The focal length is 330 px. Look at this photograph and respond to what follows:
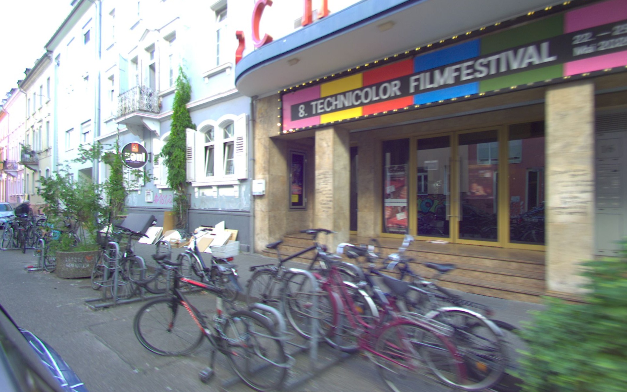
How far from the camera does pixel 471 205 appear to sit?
77.8ft

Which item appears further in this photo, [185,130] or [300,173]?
[185,130]

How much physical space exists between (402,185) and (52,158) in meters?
25.8

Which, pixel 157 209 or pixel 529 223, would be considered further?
pixel 157 209

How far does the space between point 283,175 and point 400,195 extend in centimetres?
304

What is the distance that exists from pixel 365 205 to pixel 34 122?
103 ft

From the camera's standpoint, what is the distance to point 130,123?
1285cm

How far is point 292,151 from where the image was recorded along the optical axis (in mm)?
9045

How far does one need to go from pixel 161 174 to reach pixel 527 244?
1159 centimetres

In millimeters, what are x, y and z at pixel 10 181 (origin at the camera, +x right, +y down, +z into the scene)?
(-32535, -1434, 35596)

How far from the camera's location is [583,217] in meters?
4.24

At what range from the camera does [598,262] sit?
4124mm

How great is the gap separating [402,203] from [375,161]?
3.98 ft

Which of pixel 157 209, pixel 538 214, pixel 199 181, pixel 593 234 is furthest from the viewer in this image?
pixel 157 209

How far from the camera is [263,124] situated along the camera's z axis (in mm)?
8410

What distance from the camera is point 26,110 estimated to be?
30256 mm

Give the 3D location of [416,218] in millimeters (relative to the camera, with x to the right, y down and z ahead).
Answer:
(2582, 549, 7785)

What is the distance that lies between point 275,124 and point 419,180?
3.77m

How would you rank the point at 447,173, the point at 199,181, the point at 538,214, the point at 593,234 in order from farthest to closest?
the point at 199,181 > the point at 538,214 > the point at 447,173 > the point at 593,234

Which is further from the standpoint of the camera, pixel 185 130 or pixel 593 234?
pixel 185 130

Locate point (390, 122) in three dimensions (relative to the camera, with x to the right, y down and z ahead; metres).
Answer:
(1.71, -1.47, 6.79)

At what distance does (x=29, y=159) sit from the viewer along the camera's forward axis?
85.6 feet

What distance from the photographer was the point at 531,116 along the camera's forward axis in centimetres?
619
